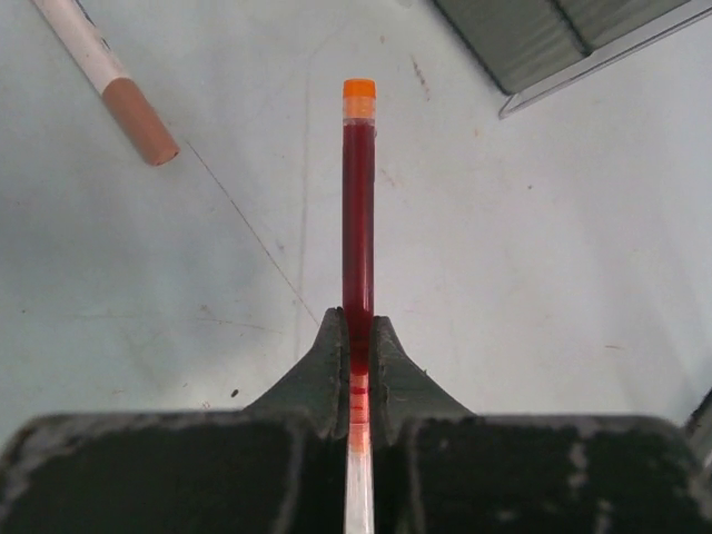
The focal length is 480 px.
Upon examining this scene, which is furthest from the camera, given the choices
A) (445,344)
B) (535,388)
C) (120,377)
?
(535,388)

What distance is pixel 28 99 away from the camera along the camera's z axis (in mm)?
168

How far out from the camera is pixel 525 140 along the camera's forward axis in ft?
0.853

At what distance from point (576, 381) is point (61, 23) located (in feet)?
0.943

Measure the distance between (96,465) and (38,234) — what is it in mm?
164

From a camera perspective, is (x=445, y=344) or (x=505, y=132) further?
(x=505, y=132)

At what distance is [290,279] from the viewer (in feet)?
0.661

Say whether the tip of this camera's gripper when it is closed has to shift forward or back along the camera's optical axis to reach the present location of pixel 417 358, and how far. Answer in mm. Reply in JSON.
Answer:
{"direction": "forward", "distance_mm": 74}

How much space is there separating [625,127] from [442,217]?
155 mm

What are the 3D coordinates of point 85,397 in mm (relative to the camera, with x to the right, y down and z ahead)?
(-95, 46, 169)

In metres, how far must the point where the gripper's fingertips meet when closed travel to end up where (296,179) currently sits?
0.084

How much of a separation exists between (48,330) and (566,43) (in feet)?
0.760

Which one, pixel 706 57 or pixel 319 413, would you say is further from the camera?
pixel 706 57

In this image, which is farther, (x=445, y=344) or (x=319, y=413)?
(x=445, y=344)

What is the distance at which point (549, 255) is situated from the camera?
26.1cm

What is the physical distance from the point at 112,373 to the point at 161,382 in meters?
0.017

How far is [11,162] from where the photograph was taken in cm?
16.5

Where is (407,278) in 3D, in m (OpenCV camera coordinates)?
(0.024, 0.006, 0.224)

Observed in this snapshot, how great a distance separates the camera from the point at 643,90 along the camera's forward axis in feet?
0.997

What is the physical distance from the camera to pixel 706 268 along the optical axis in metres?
0.321

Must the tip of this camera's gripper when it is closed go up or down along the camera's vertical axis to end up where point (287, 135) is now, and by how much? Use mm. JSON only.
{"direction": "up", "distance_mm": 74}

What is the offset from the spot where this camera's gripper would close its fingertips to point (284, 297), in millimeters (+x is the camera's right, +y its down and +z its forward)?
(-33, -6, 51)

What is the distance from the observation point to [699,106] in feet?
1.075

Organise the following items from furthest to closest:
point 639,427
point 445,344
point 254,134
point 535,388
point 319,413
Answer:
1. point 535,388
2. point 445,344
3. point 254,134
4. point 319,413
5. point 639,427

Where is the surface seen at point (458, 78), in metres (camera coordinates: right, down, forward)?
(0.053, -0.097, 0.243)

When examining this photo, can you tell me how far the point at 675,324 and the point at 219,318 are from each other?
28.7cm

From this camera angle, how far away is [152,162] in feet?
0.590
